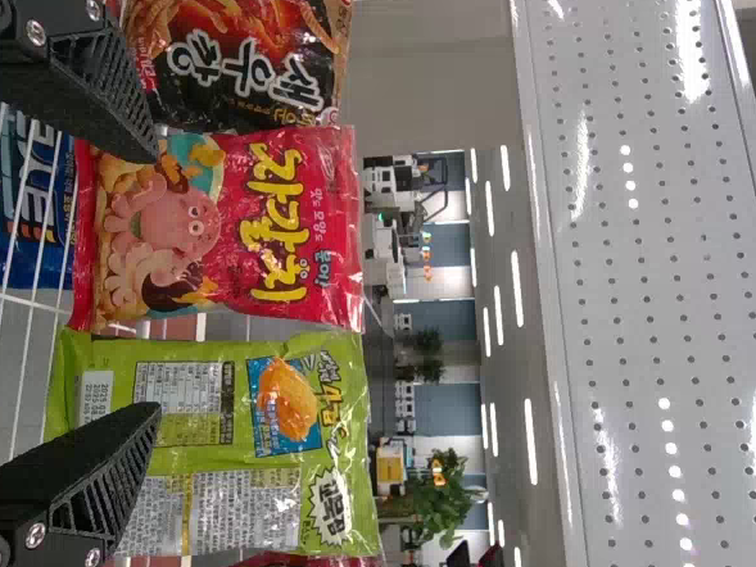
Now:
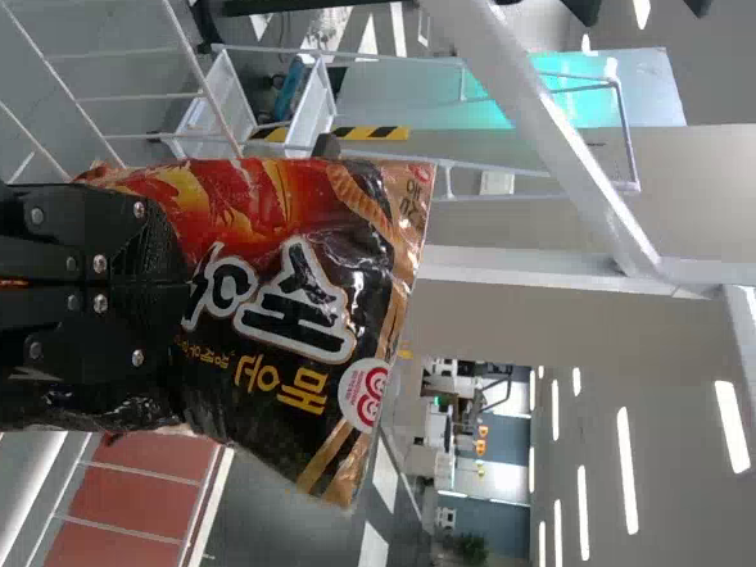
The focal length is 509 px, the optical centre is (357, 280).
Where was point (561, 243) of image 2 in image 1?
[472, 28]
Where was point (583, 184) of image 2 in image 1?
out of view
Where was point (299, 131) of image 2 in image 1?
out of view
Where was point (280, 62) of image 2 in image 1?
out of view
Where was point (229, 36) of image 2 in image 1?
out of view
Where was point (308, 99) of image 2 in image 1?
out of view
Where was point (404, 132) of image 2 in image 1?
out of view
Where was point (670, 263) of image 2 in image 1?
out of view
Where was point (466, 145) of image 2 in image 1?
out of view
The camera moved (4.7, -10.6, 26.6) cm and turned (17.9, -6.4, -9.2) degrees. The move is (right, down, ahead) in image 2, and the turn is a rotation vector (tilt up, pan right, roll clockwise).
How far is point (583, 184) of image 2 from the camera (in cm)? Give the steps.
In image 1: out of view, so can't triangulate
Depth ≈ 21.8 cm
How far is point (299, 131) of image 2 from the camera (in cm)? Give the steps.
In image 1: out of view, so can't triangulate
Depth ≈ 184.8 cm
